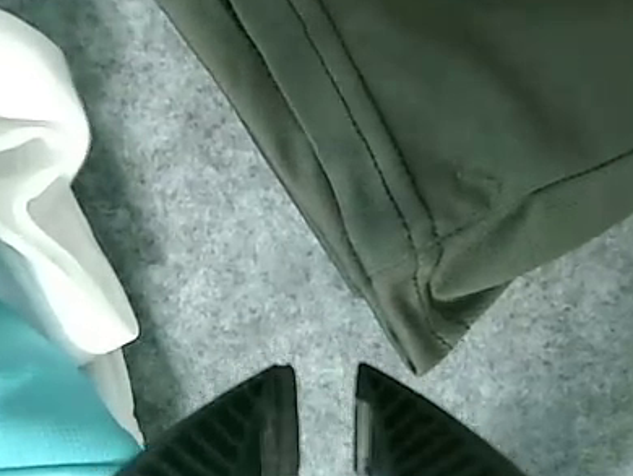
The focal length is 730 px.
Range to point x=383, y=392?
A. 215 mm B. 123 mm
B
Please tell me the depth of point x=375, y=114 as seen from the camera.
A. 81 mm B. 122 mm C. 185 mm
C
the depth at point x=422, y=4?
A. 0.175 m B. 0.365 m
A
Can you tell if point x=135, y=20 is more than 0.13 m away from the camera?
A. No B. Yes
B
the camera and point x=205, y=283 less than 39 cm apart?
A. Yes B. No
A
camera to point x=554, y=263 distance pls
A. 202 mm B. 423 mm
A
